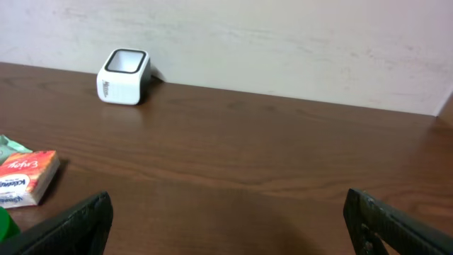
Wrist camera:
- L/R offset to the red packet: 23.1 cm left.
- gripper advance to level with the red packet: 15.0 cm.
